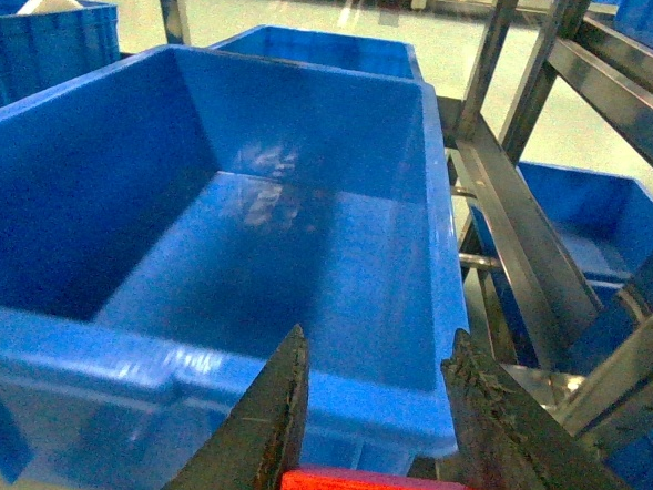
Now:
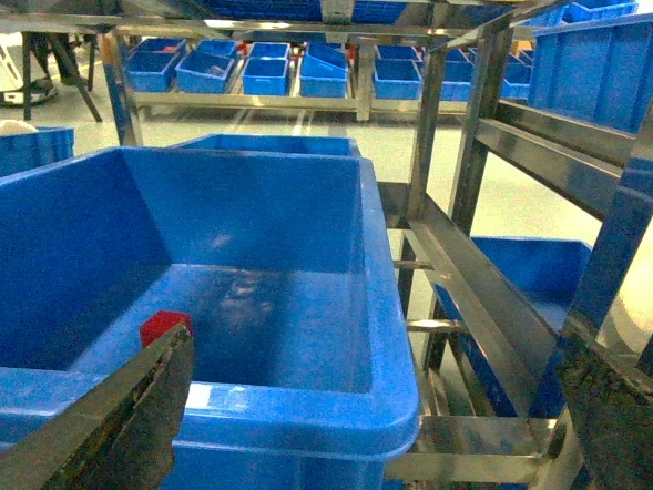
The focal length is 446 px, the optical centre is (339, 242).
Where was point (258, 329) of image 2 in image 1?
[303, 251]
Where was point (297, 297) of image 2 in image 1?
[341, 221]
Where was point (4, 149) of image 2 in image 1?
[51, 27]
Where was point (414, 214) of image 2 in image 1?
[463, 134]
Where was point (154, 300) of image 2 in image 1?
[204, 210]
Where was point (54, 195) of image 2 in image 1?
[111, 101]
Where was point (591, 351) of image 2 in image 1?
on the gripper
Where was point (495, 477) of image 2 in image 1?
hidden
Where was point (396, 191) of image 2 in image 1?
[448, 107]
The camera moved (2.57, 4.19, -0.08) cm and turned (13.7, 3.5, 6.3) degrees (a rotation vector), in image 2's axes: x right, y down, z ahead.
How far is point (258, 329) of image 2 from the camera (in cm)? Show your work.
Same point in image 1: (303, 251)
Lens distortion: small
Corrected for the turn = (303, 251) rotated by (-13.7, -3.5, -6.3) degrees = (281, 366)
Parallax in y = 366 - 329 = 37 px
Pixels from centre = 366 - 242 = 124 px
Depth = (focal length * move down - pixels from centre * move ahead) / parallax = (446 * 4.19 - 124 * (-0.08)) / 37 = (1868.74 - (-9.92)) / 37 = 1878.66 / 37 = 50.8 cm
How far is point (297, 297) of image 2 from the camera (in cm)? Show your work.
Same point in image 1: (341, 221)
Lens distortion: small
Corrected for the turn = (341, 221) rotated by (-13.7, -3.5, -6.3) degrees = (317, 330)
Parallax in y = 330 - 297 = 33 px
Pixels from centre = 330 - 242 = 88 px
Depth = (focal length * move down - pixels from centre * move ahead) / parallax = (446 * 4.19 - 88 * (-0.08)) / 33 = (1868.74 - (-7.04)) / 33 = 1875.78 / 33 = 56.8 cm
